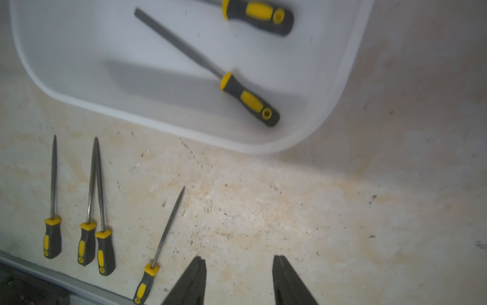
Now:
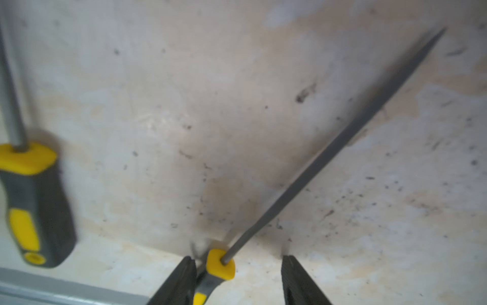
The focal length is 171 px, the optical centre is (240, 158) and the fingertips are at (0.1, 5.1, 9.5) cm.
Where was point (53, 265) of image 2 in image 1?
[107, 274]
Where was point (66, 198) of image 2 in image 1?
[113, 247]
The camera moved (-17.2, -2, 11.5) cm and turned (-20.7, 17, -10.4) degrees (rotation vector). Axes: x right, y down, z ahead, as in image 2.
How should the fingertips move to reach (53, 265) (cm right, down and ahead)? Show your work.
Same point in image 1: (107, 274)
Lens distortion: small, but non-square pixels can throw off triangulation
Estimated depth ≈ 8.0 cm
Right of the camera ≈ -8.8 cm
Down from the camera ≈ 4.7 cm
Offset = (right, down, depth) − fingertips = (-8.8, 4.7, 8.0) − (0.1, 5.1, 9.5) = (-8.9, -0.4, -1.5) cm
Between the fingers? no
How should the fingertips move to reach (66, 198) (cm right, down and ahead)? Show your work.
Same point in image 1: (113, 247)
Lens distortion: small
With the camera's turn undone = (113, 247) rotated by (20.7, -17, 10.4) degrees = (18, 161)
Parallax in x = 18 − 66 = -48 px
Pixels from centre = 18 − 240 = -222 px
Depth = (focal length × move right − pixels from centre × move ahead) / parallax = (171 × (-17.2) − (-222) × 11.5) / (-48) = (-2941.2 − (-2553)) / (-48) = -388.2 / (-48) = 8.1 cm
Right of the camera = (x − centre x) × depth / focal length = (66 − 240) × 8.1 / 171 = -8.2 cm
Down from the camera = (y − centre y) × depth / focal length = (198 − 158) × 8.1 / 171 = 1.9 cm
Offset = (right, down, depth) − fingertips = (-8.2, 1.9, 8.1) − (0.1, 5.1, 9.5) = (-8.3, -3.2, -1.4) cm
Between the fingers? no
